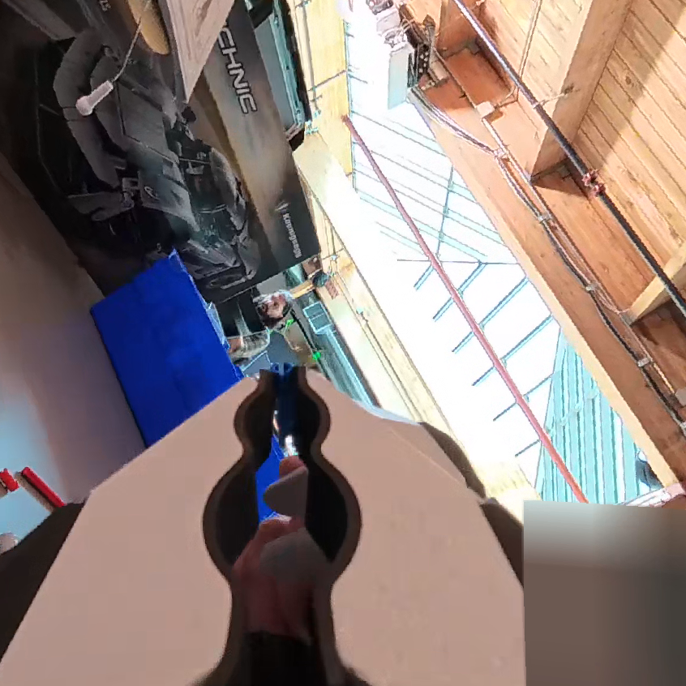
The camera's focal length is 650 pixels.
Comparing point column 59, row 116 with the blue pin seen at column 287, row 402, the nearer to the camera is the blue pin seen at column 287, row 402.
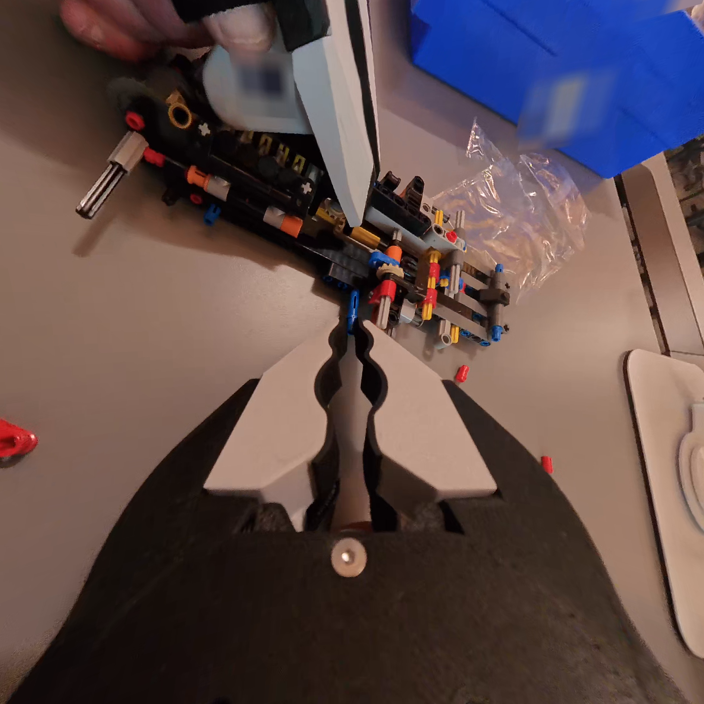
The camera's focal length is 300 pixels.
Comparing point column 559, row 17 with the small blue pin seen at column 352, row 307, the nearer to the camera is the small blue pin seen at column 352, row 307.
